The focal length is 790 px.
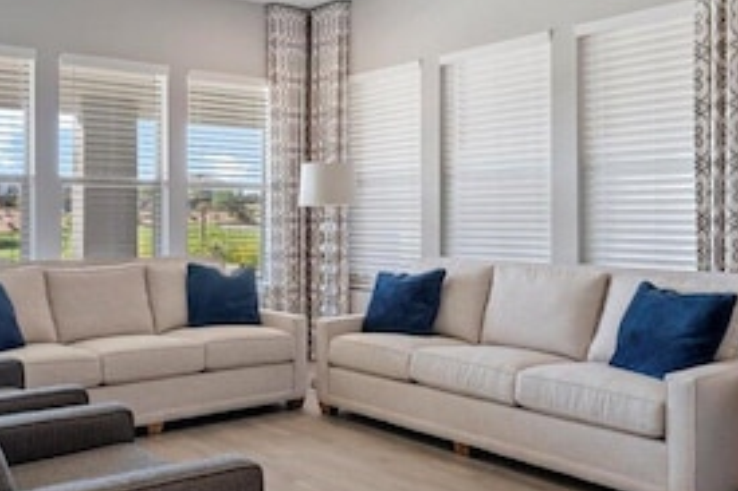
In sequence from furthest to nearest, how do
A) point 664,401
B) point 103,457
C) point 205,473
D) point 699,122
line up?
point 699,122, point 664,401, point 103,457, point 205,473

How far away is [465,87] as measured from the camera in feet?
18.4

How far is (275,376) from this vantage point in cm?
486

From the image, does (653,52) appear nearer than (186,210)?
Yes

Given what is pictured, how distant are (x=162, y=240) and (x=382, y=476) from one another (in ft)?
9.19

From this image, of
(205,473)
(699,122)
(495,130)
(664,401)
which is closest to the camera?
(205,473)

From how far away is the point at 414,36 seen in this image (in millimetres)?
5896

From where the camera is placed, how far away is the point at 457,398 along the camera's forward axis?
13.6 feet

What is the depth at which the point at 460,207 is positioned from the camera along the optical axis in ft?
18.7

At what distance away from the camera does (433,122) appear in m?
5.78

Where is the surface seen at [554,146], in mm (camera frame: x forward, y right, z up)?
(5136, 1093, 618)

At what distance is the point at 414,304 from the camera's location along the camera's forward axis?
486 centimetres

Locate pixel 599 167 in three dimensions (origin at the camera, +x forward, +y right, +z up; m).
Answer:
(4.99, 1.32, 0.47)

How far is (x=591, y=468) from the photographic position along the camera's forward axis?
11.9ft

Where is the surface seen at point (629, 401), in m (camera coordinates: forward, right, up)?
(3.51, 1.03, -0.64)

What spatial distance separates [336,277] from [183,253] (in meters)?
1.25

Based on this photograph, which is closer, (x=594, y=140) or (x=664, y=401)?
(x=664, y=401)

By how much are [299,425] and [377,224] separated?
206 centimetres

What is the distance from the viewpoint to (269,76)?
632cm

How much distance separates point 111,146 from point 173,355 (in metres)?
1.90

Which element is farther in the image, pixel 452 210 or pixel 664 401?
pixel 452 210

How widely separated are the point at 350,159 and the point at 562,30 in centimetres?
198

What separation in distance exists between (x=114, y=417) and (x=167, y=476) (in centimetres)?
84
